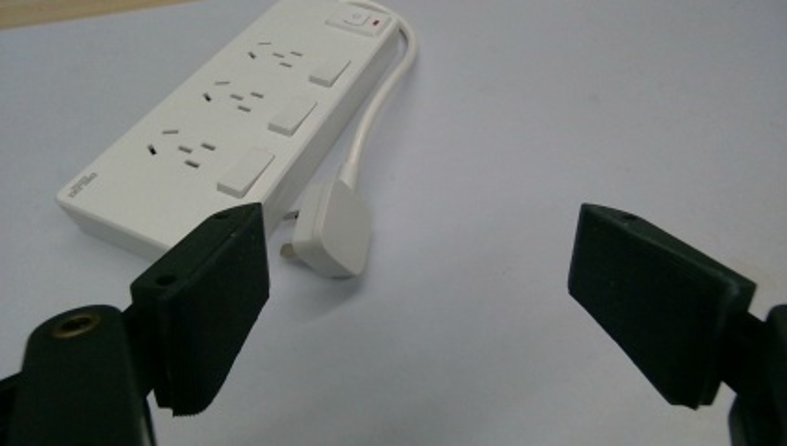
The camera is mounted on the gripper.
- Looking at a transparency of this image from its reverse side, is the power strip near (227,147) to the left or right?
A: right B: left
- A: right
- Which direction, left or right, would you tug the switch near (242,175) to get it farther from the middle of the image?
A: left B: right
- A: left
